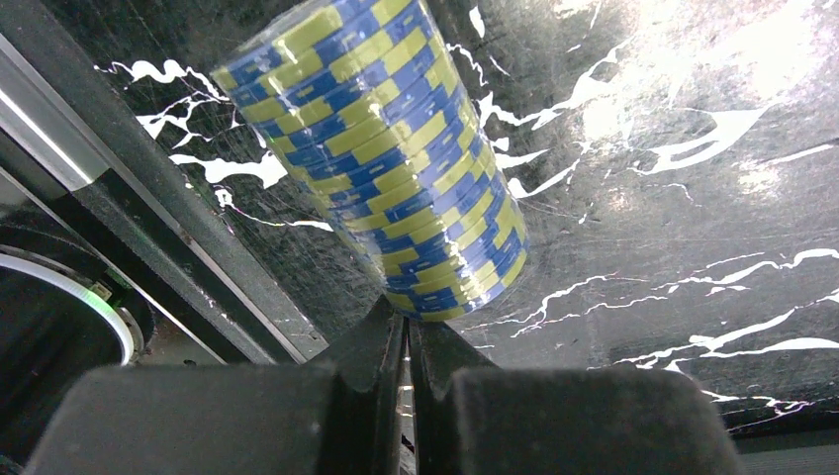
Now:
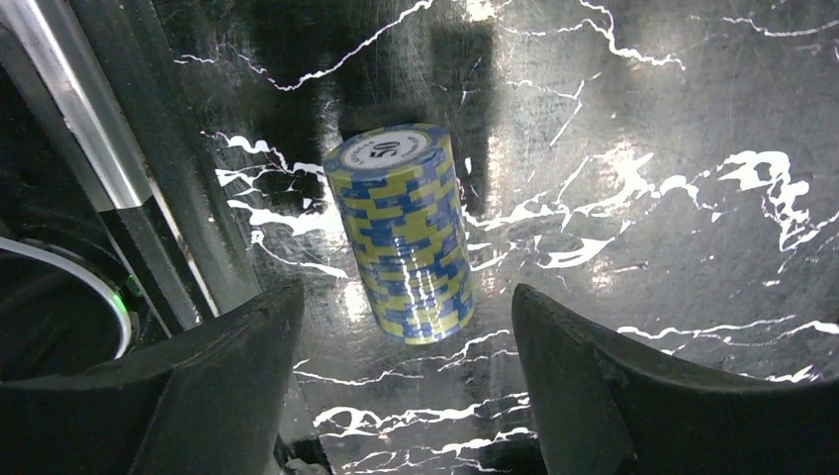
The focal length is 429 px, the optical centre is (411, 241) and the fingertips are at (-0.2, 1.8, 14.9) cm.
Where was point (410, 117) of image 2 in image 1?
out of view
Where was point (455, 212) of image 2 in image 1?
[443, 93]
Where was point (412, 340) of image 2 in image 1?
[431, 316]
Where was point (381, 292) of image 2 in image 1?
[361, 252]
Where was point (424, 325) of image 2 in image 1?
[442, 291]
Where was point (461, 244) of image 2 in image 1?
[472, 151]
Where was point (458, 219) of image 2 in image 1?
[455, 107]
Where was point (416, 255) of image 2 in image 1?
[384, 183]
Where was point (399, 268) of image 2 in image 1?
[365, 209]
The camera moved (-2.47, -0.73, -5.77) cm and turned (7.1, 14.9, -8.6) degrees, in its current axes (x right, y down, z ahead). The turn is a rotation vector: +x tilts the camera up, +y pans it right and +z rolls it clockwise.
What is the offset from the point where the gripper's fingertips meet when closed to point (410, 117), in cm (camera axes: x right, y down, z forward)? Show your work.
Same point in image 1: out of view, so can't triangulate
Depth: about 14.6 cm
Right of the camera = (x - centre x) * depth / focal length = (410 - 411) * 14.6 / 429 = 0.0 cm
Down from the camera = (y - centre y) * depth / focal length = (117 - 241) * 14.6 / 429 = -4.2 cm
From the fingertips = (right, down, depth) - fingertips = (0.0, -4.2, 14.6) - (-0.2, 1.8, 14.9) = (0.2, -6.0, -0.3) cm
Between the fingers? no
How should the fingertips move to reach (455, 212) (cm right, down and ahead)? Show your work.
Same point in image 1: (443, 93)
Lens distortion: small
Corrected for the turn = (443, 93) rotated by (-7.1, -14.9, 8.6) degrees = (349, 147)
Parallax in x = 349 - 455 = -106 px
Pixels from centre = 349 - 411 = -62 px
Depth = (focal length * move right - pixels from centre * move ahead) / parallax = (429 * (-2.47) - (-62) * (-5.77)) / (-106) = (-1059.63 - 357.74) / (-106) = -1417.37 / (-106) = 13.4 cm
Right of the camera = (x - centre x) * depth / focal length = (455 - 411) * 13.4 / 429 = 1.4 cm
Down from the camera = (y - centre y) * depth / focal length = (212 - 241) * 13.4 / 429 = -0.9 cm
From the fingertips = (right, down, depth) - fingertips = (1.4, -0.9, 13.4) - (-0.2, 1.8, 14.9) = (1.6, -2.7, -1.5) cm
Between the fingers? no
